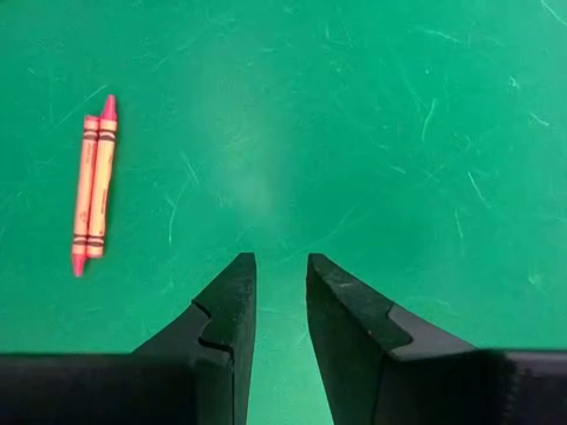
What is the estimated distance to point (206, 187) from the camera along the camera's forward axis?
0.686 feet

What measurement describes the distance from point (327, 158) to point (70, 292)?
0.552 ft

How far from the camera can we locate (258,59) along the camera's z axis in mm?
204

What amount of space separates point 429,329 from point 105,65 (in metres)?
0.22

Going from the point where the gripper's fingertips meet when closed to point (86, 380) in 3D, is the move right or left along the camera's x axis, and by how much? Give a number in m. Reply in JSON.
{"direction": "left", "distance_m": 0.019}

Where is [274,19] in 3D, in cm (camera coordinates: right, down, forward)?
(-0.5, -10.3, 20.2)

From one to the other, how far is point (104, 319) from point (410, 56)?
0.22 metres

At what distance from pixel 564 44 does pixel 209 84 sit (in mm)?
174

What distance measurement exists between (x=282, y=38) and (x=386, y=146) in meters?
0.08

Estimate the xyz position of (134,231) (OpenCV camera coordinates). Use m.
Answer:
(-0.086, 0.011, 0.213)

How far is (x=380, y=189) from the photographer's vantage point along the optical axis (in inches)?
7.92

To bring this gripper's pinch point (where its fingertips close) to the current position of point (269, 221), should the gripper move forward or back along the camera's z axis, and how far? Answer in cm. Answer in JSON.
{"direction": "forward", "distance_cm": 9.7}

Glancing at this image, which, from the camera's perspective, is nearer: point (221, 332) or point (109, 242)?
point (221, 332)

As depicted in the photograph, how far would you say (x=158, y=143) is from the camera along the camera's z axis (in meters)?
0.21

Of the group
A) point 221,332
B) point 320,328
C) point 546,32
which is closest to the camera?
point 221,332

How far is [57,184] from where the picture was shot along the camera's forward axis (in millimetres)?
216

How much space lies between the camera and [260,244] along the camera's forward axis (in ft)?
0.68

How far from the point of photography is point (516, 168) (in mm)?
195

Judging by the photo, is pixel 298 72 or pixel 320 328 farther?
pixel 298 72

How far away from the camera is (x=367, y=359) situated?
0.07 meters

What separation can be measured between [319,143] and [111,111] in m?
0.12

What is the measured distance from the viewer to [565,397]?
3.9cm

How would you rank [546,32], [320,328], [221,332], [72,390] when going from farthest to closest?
[546,32]
[320,328]
[221,332]
[72,390]

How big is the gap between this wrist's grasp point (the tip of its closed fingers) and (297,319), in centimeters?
10.6

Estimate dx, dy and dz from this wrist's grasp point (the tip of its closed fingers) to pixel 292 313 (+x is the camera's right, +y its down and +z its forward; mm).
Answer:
(3, 36, 98)

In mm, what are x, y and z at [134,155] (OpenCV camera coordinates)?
(-85, -33, 212)

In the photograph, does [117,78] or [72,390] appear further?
[117,78]
